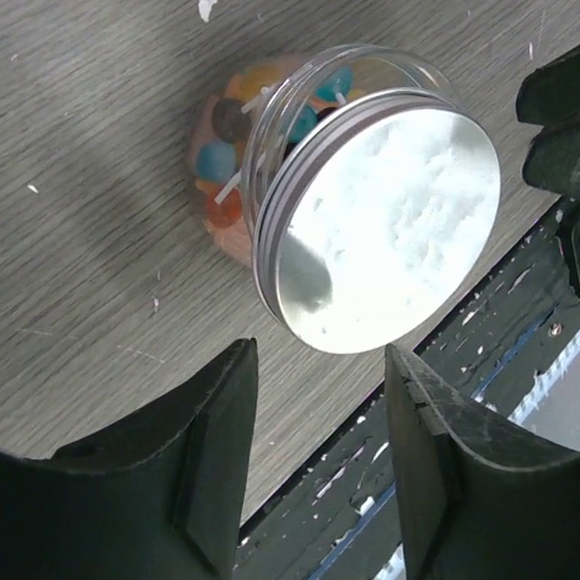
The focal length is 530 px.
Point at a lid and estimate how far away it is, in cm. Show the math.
Location: (380, 205)
Endpoints: (291, 330), (457, 110)
Apparent size = sqrt((457 - 291)^2 + (330 - 110)^2) = 276 px
Physical size ≈ 7.5 cm
Distance = focal length * physical size / apparent size = 530 * 7.5 / 276 = 14.4 cm
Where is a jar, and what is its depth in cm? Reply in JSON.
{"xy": [344, 156], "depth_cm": 13.1}
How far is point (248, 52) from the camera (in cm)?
19.0
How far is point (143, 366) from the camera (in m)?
0.198
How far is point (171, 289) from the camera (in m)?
0.197
